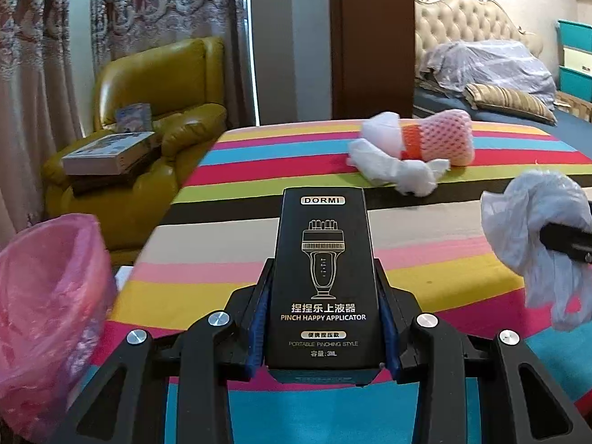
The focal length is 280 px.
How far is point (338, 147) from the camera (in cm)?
43.9
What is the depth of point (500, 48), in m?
1.55
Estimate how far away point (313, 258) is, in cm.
10.7
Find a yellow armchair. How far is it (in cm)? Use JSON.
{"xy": [179, 77], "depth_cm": 125.2}
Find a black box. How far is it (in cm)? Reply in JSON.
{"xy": [324, 323], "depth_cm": 8.8}
